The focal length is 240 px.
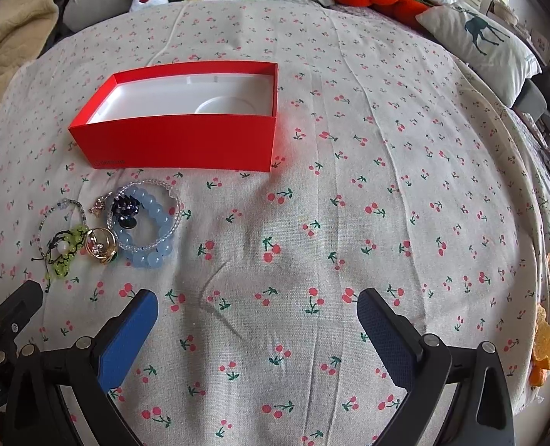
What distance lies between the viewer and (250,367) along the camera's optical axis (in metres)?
0.119

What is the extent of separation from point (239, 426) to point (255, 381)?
34mm

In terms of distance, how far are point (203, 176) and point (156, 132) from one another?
5.3 centimetres

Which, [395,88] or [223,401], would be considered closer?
[223,401]

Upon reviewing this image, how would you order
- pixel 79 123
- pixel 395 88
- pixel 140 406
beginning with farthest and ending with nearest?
pixel 395 88
pixel 79 123
pixel 140 406

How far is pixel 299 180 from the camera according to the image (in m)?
0.186

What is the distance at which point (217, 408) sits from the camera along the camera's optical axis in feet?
0.341

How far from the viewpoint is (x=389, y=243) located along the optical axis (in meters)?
0.171

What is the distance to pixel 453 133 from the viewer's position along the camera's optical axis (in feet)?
0.811

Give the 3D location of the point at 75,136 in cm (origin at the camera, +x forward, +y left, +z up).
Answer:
(14.1, 17.2, 7.6)

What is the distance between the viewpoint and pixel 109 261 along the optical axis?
14.4 cm

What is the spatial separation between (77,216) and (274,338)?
0.190 metres

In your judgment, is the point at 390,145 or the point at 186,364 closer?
the point at 186,364

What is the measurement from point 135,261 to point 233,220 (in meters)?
0.079

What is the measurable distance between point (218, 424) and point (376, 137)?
0.277m

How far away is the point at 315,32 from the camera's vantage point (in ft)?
1.025

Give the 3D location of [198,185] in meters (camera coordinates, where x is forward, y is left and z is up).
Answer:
(0.179, 0.061, 0.030)

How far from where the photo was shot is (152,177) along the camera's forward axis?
0.180 m

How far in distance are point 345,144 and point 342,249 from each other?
0.106m

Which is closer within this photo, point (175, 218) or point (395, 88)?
point (175, 218)

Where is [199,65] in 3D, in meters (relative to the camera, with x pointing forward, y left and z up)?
(0.182, 0.070, 0.152)

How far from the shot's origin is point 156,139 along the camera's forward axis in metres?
0.156

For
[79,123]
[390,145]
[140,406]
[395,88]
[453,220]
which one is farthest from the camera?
[395,88]
